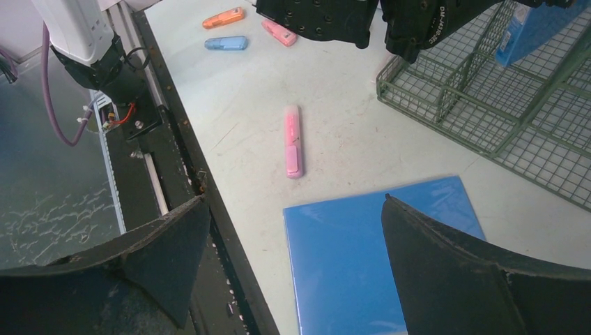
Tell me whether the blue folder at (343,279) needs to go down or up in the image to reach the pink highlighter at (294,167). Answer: up
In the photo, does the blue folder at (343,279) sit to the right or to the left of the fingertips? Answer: right
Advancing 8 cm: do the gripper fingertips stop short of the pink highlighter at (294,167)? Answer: yes
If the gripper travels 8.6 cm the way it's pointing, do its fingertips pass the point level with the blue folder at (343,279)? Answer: yes
